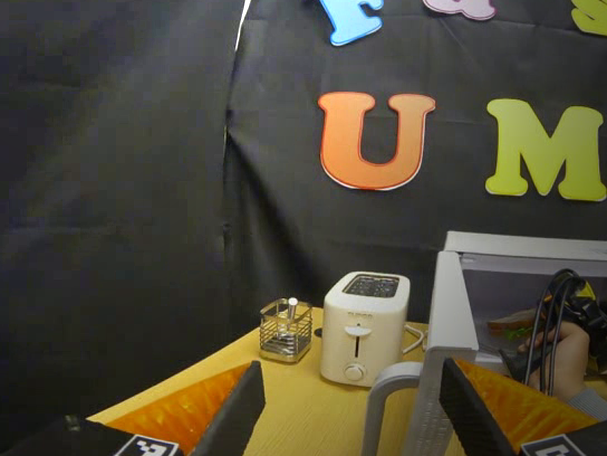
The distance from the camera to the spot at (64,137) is 61 centimeters.
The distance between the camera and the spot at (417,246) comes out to 86 centimeters.
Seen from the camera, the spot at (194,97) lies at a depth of 85 centimeters.
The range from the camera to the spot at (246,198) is 98 centimeters.
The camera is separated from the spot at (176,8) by 73 centimeters.
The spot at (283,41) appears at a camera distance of 93 centimeters.
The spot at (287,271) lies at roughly 98 centimeters from the camera.
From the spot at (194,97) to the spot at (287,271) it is 58 centimeters.
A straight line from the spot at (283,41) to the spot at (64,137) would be 69 centimeters long.
